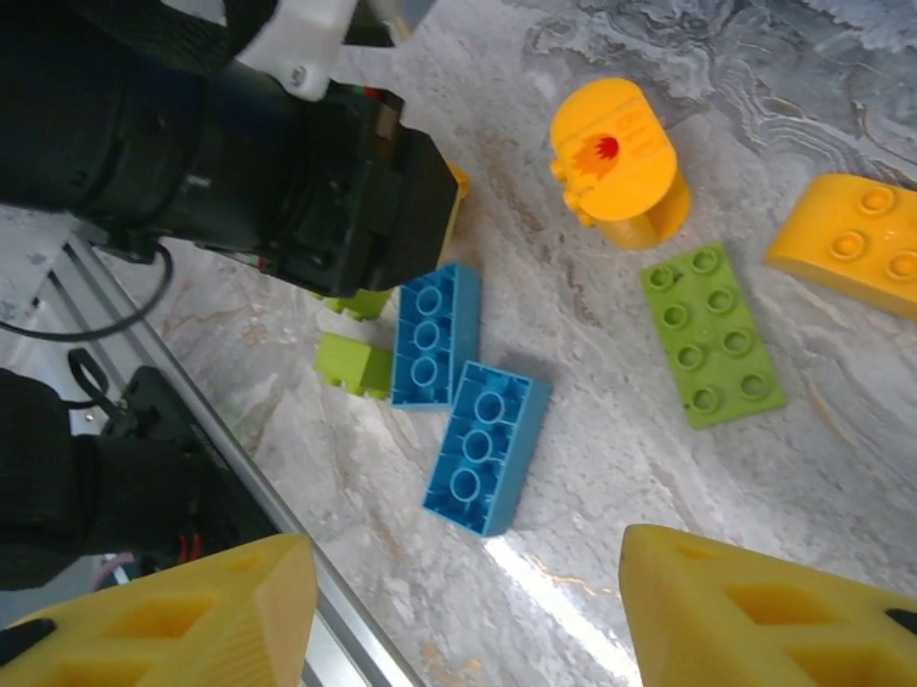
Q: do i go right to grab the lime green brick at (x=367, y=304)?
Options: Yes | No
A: No
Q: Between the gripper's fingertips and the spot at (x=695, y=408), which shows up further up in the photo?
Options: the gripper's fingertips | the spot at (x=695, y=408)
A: the spot at (x=695, y=408)
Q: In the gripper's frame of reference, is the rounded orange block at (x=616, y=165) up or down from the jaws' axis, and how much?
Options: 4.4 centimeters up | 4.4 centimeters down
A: 4.4 centimeters up
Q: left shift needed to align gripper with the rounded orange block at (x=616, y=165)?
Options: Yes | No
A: No
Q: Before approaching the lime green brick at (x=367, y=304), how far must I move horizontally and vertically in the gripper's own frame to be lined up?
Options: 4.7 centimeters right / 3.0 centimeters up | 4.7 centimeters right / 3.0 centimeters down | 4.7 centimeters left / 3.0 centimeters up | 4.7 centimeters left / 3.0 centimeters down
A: 4.7 centimeters left / 3.0 centimeters down
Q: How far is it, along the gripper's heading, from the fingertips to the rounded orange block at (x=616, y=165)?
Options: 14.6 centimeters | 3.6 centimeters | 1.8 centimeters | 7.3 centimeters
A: 14.6 centimeters
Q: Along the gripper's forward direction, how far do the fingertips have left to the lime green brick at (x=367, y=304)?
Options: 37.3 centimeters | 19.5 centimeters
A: 19.5 centimeters
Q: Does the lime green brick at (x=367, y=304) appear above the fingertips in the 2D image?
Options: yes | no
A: yes
